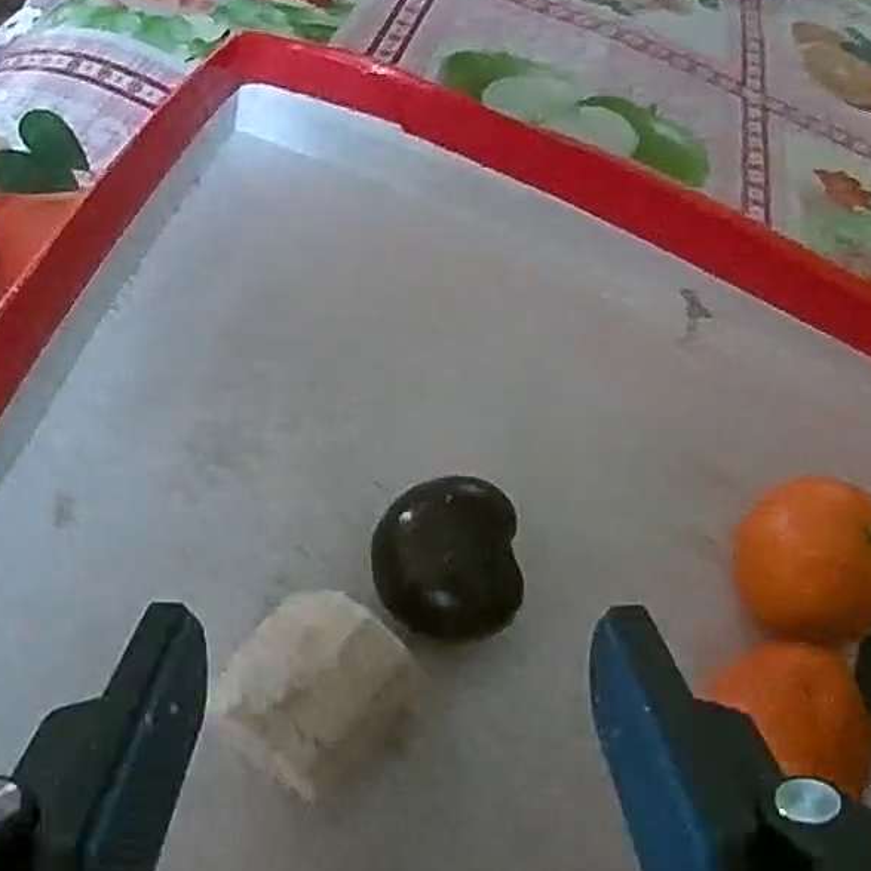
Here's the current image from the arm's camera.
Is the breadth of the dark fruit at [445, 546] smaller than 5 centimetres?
Yep
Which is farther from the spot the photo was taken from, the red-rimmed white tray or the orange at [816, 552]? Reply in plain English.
Of the red-rimmed white tray and the orange at [816, 552], the camera is farther from the red-rimmed white tray.
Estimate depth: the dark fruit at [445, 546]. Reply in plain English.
The z-distance from the camera to the dark fruit at [445, 546] is 14.5 centimetres.
